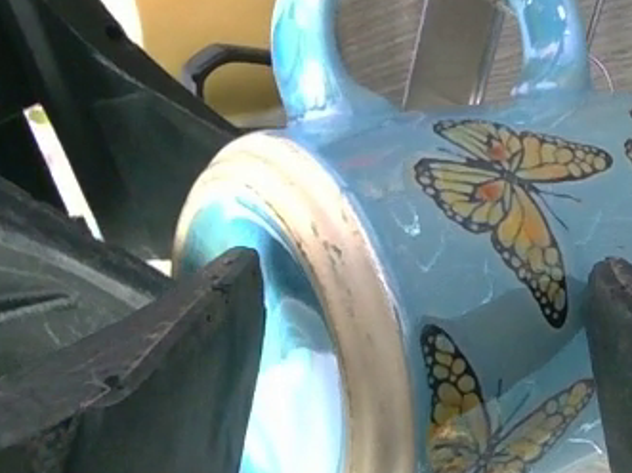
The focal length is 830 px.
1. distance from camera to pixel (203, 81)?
approx. 33 centimetres
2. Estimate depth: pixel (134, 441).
approx. 10 centimetres
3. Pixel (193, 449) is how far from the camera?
approx. 12 centimetres
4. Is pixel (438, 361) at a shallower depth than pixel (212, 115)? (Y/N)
Y
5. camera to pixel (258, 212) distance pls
approx. 15 centimetres
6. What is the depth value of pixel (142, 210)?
approx. 24 centimetres
